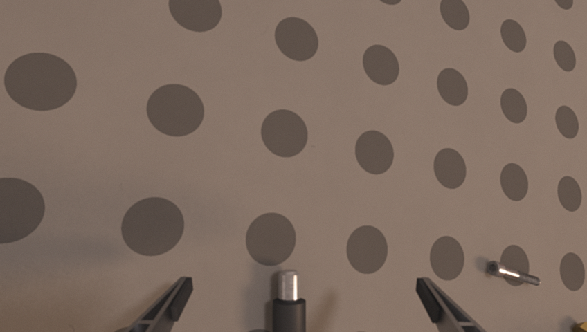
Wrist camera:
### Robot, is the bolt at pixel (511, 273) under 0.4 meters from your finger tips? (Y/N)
Y

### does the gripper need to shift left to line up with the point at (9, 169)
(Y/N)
Y

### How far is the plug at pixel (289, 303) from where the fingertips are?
Roughly 2.9 centimeters

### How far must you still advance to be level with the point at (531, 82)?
Roughly 15.0 centimeters

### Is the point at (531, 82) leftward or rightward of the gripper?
Right

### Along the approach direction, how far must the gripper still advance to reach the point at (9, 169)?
Roughly 1.5 centimeters

